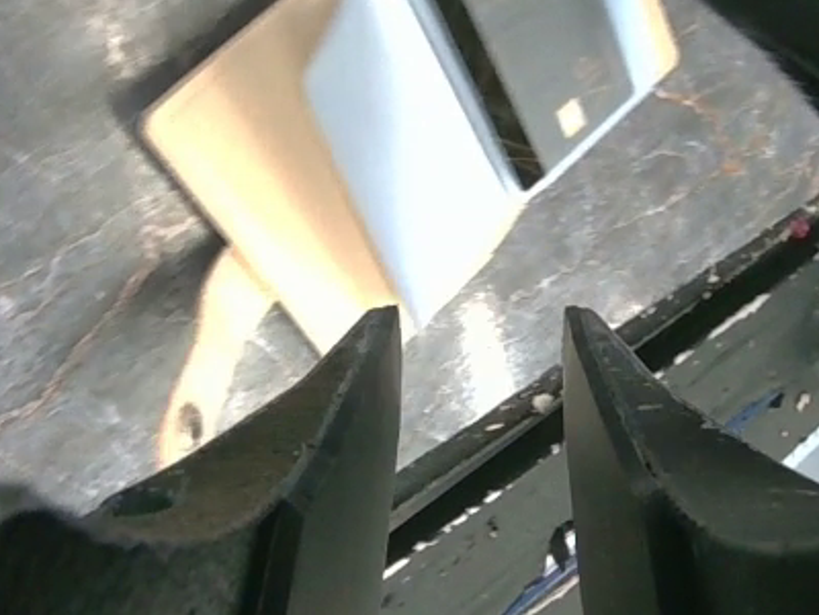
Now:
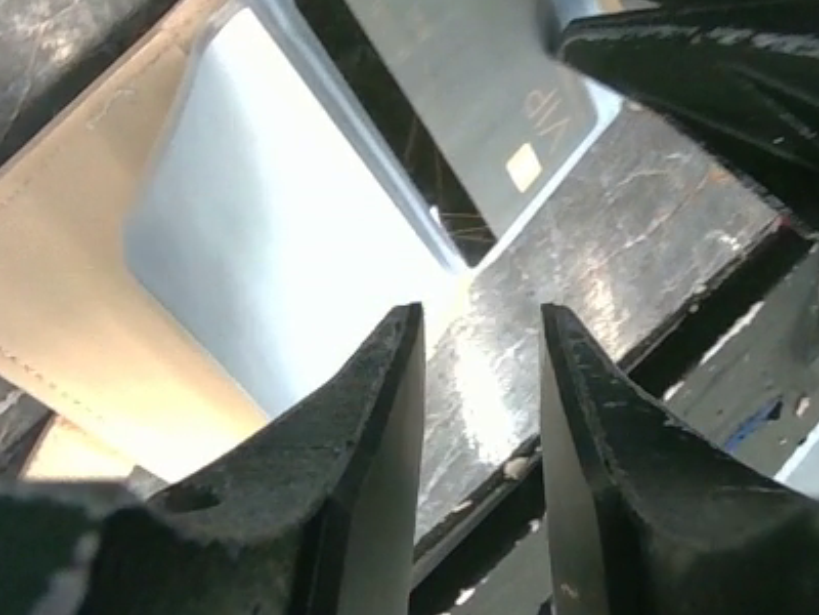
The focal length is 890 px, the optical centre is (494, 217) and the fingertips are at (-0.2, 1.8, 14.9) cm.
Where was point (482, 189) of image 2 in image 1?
[536, 128]
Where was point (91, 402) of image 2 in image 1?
[246, 237]
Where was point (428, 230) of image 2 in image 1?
[493, 154]
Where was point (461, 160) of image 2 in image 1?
[523, 101]
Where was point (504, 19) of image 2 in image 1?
out of view
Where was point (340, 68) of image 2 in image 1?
[444, 14]
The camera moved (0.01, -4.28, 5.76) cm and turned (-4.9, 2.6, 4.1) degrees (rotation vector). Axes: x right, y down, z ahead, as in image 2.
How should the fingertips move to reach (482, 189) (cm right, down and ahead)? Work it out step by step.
In image 1: (536, 128)
Lens distortion: small
With the camera's turn undone = (536, 128) rotated by (4.9, -2.6, -4.1) degrees = (487, 49)
Shift in y = 49 - 189 = -140 px
Pixels from centre = 49 - 217 = -168 px
Depth = (focal length · move down - pixels from centre · move ahead) / shift = (890 · (-4.28) - (-168) · 5.76) / (-140) = (-3809.2 - (-967.68)) / (-140) = -2841.52 / (-140) = 20.3 cm
Right of the camera = (x - centre x) · depth / focal length = (482 - 494) · 20.3 / 890 = -0.3 cm
Down from the camera = (y - centre y) · depth / focal length = (189 - 217) · 20.3 / 890 = -0.6 cm
Offset = (right, down, depth) - fingertips = (-0.3, -0.6, 20.3) - (-0.2, 1.8, 14.9) = (-0.1, -2.4, 5.4) cm
Would closing now pinch that exact spot? no
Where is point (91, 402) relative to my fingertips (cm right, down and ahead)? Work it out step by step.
In image 1: (246, 237)
Lens distortion: small
With the camera's turn undone = (246, 237) rotated by (4.9, -2.6, -4.1) degrees = (201, 180)
Shift in y = 180 - 402 = -222 px
Pixels from centre = 180 - 217 = -37 px
Depth = (focal length · move down - pixels from centre · move ahead) / shift = (890 · (-4.28) - (-37) · 5.76) / (-222) = (-3809.2 - (-213.12)) / (-222) = -3596.08 / (-222) = 16.2 cm
Right of the camera = (x - centre x) · depth / focal length = (91 - 494) · 16.2 / 890 = -7.3 cm
Down from the camera = (y - centre y) · depth / focal length = (402 - 217) · 16.2 / 890 = 3.4 cm
Offset = (right, down, depth) - fingertips = (-7.3, 3.4, 16.2) - (-0.2, 1.8, 14.9) = (-7.1, 1.6, 1.3) cm
Would closing now pinch that exact spot? no
